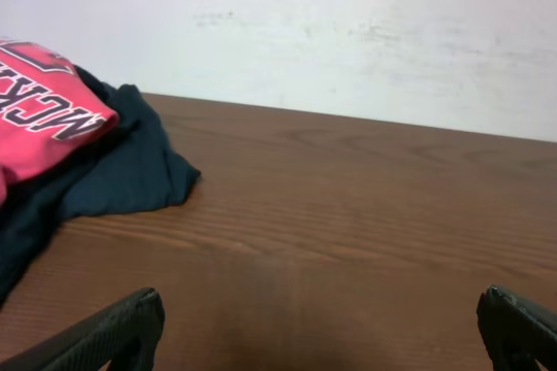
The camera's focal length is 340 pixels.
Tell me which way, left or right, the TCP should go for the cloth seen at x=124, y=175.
Looks like left.
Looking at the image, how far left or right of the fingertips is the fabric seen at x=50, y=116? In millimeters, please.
About 242 millimetres to the left.
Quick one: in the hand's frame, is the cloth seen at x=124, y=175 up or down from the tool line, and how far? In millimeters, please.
Shift 66 millimetres down.
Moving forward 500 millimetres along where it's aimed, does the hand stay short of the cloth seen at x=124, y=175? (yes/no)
no
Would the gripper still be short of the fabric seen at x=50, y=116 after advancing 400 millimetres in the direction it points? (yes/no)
no
